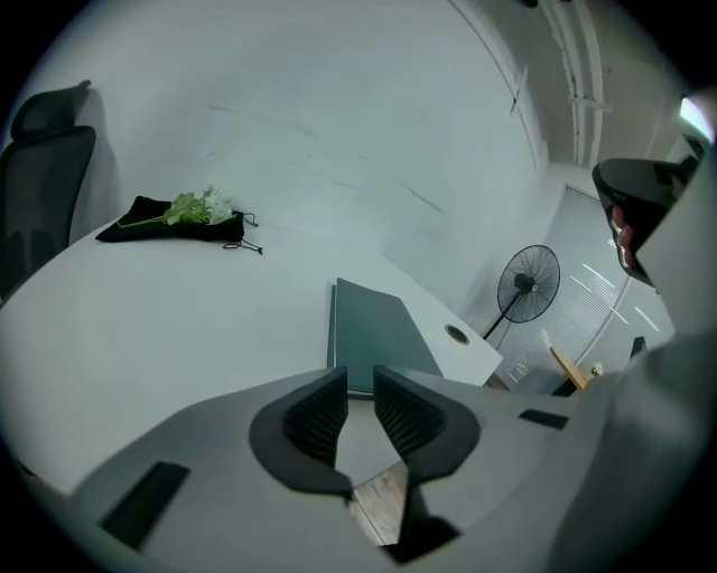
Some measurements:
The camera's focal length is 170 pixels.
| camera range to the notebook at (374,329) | 23.3 centimeters |
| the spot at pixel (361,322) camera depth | 23.5 centimeters |
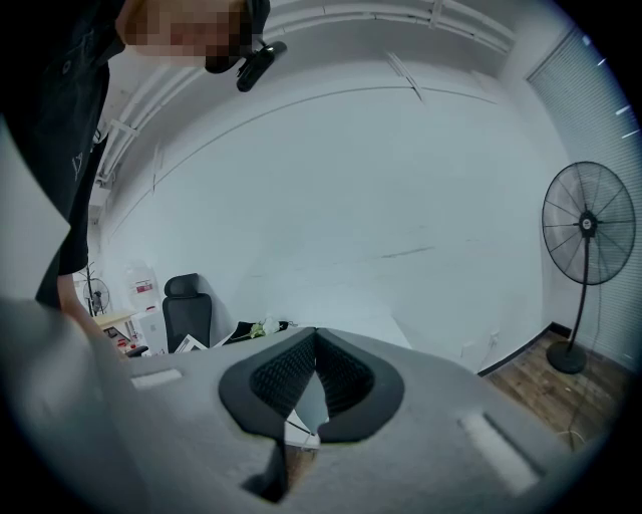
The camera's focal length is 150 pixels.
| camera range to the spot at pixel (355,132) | 69.1 centimeters |
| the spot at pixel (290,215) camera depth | 78.7 centimeters |
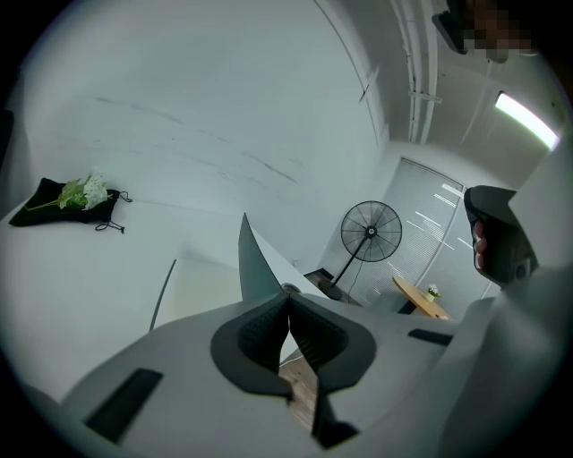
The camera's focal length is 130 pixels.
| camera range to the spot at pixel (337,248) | 216.6 centimeters |
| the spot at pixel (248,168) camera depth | 58.6 centimeters |
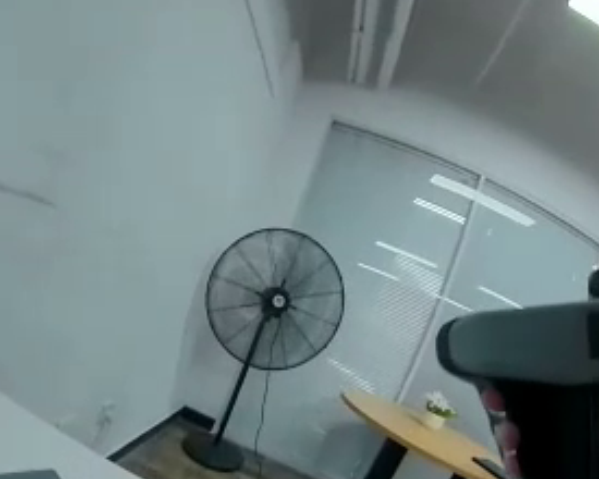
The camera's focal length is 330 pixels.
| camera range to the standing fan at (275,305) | 182.5 centimeters |
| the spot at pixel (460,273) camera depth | 227.5 centimeters |
